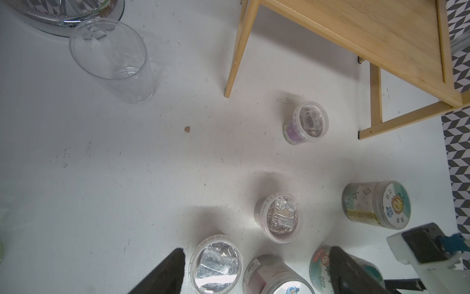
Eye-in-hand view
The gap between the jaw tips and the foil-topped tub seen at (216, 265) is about 15 cm.
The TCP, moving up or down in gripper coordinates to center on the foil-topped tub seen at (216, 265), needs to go 13 cm down.
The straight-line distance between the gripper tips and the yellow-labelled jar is 31 cm.
